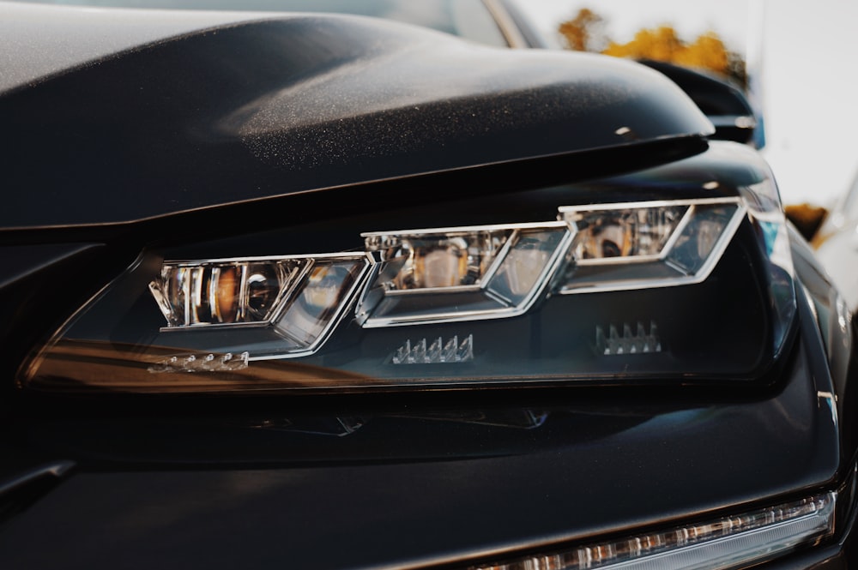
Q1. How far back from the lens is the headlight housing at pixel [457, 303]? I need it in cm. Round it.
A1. 84

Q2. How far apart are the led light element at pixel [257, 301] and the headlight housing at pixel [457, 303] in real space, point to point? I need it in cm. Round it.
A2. 13

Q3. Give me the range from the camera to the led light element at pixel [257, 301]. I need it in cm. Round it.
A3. 83

